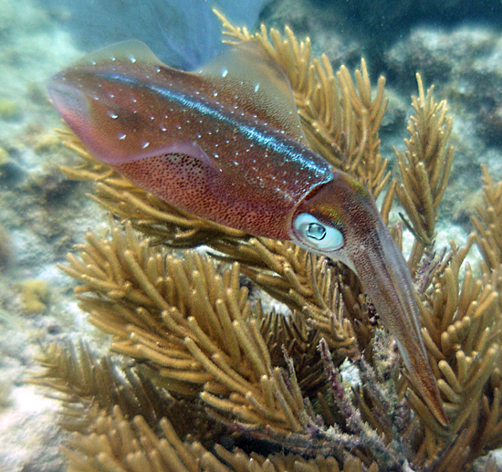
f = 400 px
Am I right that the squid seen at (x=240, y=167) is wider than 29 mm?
Yes.
